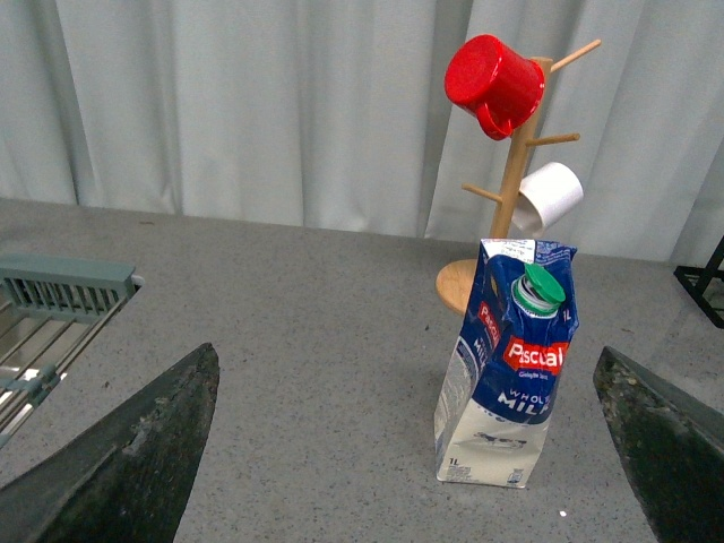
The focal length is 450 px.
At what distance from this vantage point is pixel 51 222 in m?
0.70

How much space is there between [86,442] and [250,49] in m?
0.63

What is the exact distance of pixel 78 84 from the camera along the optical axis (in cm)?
62.5

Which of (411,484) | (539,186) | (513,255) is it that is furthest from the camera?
(539,186)

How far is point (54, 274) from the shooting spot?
22.70 inches

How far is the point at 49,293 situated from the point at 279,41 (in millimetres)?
458

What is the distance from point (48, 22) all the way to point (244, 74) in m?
0.28

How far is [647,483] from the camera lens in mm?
84

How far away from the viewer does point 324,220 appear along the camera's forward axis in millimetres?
729

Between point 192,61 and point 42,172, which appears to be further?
point 42,172

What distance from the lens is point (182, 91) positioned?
0.63m

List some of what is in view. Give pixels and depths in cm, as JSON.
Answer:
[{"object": "red mug", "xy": [492, 85], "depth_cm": 39.6}]

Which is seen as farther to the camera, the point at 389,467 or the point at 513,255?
the point at 389,467

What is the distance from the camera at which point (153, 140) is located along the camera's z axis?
0.69m

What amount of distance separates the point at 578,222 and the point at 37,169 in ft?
2.82

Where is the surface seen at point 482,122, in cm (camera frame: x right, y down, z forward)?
(11.2, -14.5, 42.0)

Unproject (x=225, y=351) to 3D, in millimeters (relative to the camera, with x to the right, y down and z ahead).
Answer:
(-147, 79, 486)

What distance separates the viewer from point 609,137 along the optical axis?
2.017ft
